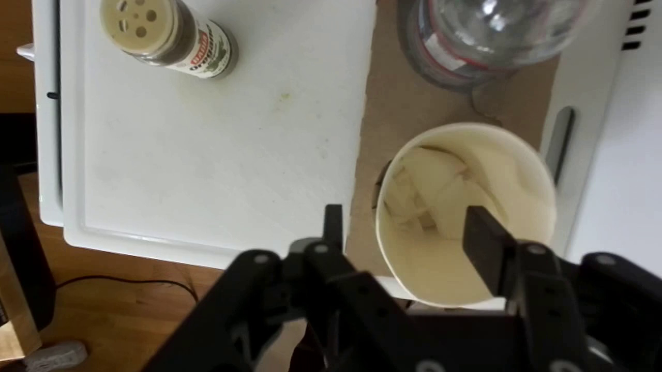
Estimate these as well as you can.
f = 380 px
Query: Would you say the cup at column 439, row 271 is behind the holder at column 531, row 172, depth-wise, from the camera's view? Return a boolean.
Result: true
Query: I'd like the distance from the camera to the surface at column 222, row 101. Answer in millimetres. No need to be exact.
Result: 312
Query: From the camera's point of view, is the surface at column 477, row 332 more than 40 millimetres away? Return a boolean.
Result: true
Query: How far off is the surface at column 409, row 15 from whoever took this picture? Answer in millimetres. No need to be exact.
Result: 209
Query: For this image, determine the depth of the surface at column 542, row 79. Answer in millimetres. No need to be exact.
Result: 211
Query: Need to know the nearer one: the surface at column 50, row 221 or the surface at column 555, row 66.
Result: surface at column 555, row 66
Query: What distance separates the surface at column 65, row 331 from the camera? Answer in millimetres. No need to be exact.
Result: 1437
